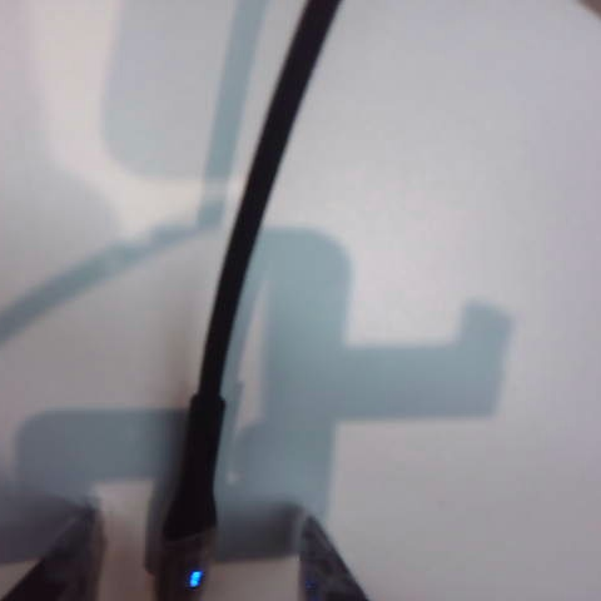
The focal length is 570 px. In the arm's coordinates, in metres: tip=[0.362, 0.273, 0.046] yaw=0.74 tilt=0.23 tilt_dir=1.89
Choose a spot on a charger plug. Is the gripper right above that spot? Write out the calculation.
Charger plug: at (192, 518)
Spot straight below the gripper: (199, 520)
Offset right in the image ≈ -0.001 m
Offset up in the image ≈ 0.002 m
Image right, in the arm's axes = (cos(yaw), sin(yaw)) = (cos(0.74), sin(0.74)) = (0.738, 0.674)
Image up, in the arm's axes = (-sin(yaw), cos(yaw)) = (-0.674, 0.738)
Move = offset right * image right + offset up * image up = -0.001 * (0.738, 0.674) + 0.002 * (-0.674, 0.738) = (-0.002, 0.001) m
Goal = tip + move = (0.362, 0.273) + (-0.002, 0.001) = (0.360, 0.274) m
Length of the move = sqrt((-0.002)^2 + 0.001^2) = 0.002 m
Lined up (within 0.02 m)? 0.002 < 0.02, so yes
